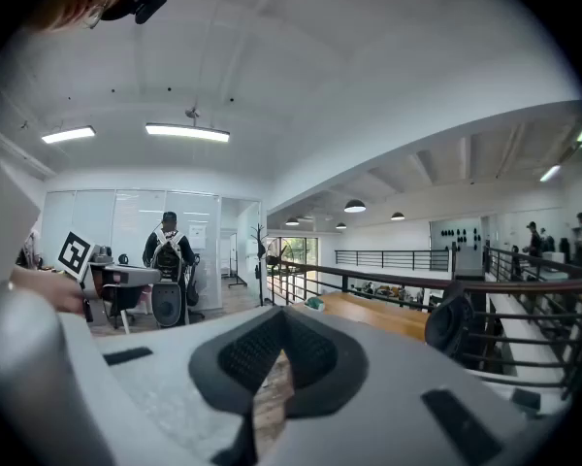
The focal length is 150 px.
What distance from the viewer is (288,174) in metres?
2.768

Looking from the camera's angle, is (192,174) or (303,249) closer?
(192,174)

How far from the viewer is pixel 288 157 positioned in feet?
9.150

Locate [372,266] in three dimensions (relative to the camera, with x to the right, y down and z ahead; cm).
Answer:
(423.9, 170.7, 695.7)

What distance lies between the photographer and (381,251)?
6.607 meters

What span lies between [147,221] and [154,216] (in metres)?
0.175

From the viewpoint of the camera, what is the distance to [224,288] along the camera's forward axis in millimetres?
3994

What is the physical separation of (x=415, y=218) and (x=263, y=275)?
6608mm

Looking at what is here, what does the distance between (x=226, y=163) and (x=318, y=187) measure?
7.129 feet

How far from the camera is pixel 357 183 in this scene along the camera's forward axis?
517.3cm

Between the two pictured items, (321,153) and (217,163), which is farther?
(217,163)

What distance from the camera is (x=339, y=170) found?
67.19 inches

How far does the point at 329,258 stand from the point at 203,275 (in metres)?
7.490

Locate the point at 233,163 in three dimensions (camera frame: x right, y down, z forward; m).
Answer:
(-1.289, -1.577, 3.000)

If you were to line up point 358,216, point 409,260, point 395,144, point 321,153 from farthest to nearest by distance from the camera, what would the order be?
1. point 358,216
2. point 409,260
3. point 321,153
4. point 395,144

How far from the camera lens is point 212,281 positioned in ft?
8.753

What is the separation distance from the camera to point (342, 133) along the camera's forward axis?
163.4cm

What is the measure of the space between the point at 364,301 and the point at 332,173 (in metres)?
1.533

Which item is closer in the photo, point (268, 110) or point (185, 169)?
point (268, 110)

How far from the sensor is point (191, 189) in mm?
2515

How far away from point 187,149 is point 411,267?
8762 millimetres

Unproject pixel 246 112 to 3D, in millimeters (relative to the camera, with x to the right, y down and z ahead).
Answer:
(-779, -2219, 2176)

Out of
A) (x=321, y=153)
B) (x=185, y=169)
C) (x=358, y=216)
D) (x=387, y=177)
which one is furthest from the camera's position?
(x=358, y=216)
